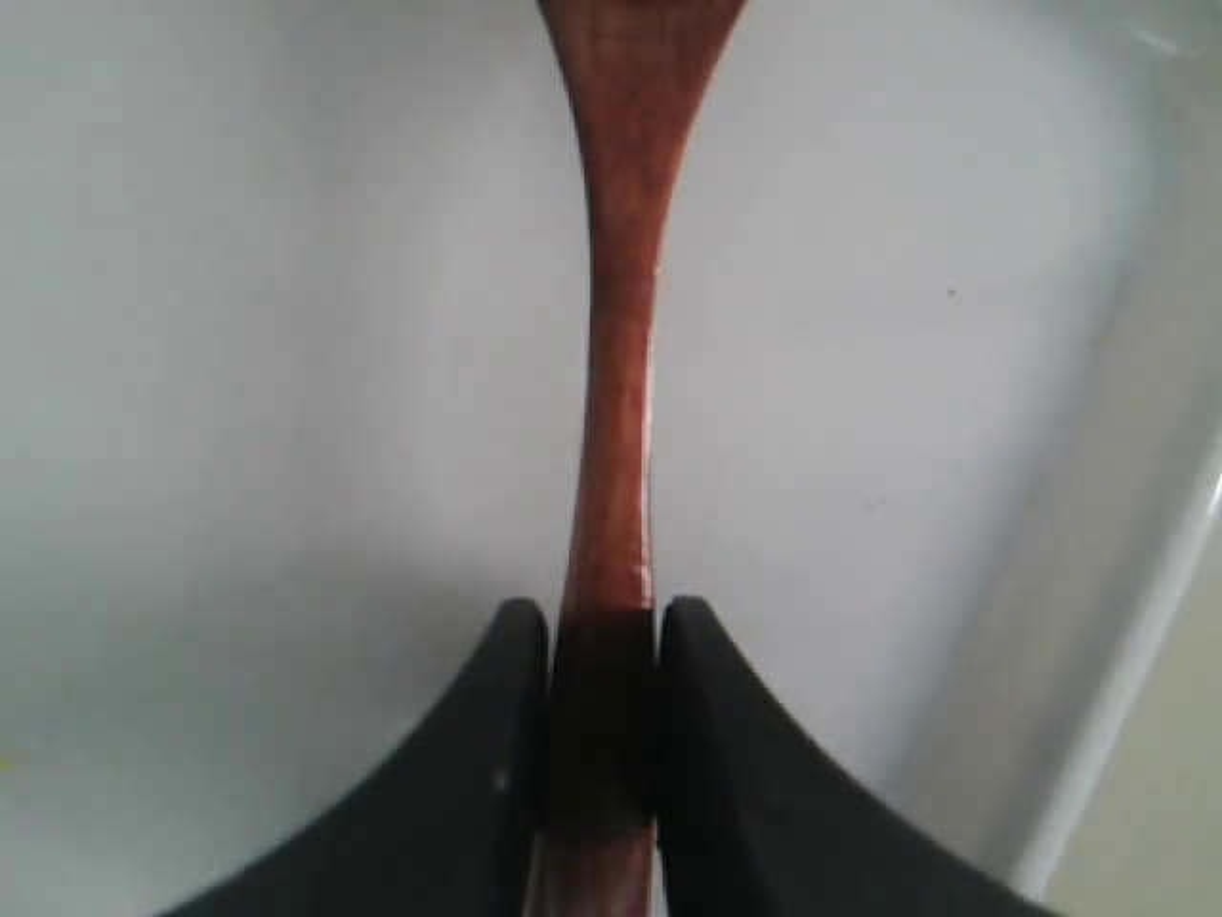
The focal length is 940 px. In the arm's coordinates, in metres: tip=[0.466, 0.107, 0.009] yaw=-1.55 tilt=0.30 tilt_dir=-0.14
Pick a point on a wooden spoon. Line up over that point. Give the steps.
Wooden spoon: at (638, 58)
Where the gripper would land: (602, 667)
Error right in the picture: about 0.002 m
Error up in the picture: about 0.073 m
Picture right, in the arm's axes = (cos(yaw), sin(yaw)) = (cos(-1.55), sin(-1.55)) = (0.021, -1.000)
Picture up, in the arm's axes = (-sin(yaw), cos(yaw)) = (1.000, 0.021)
Move = error right * picture right + error up * picture up = 0.002 * (0.021, -1.000) + 0.073 * (1.000, 0.021) = (0.073, 0.000) m
Goal = tip + move = (0.466, 0.107) + (0.073, 0.000) = (0.539, 0.107) m
Distance to move = sqrt(0.073^2 + 0.000^2) = 0.073 m
Already lined up (within 0.02 m)? 0.073 >= 0.02, so no
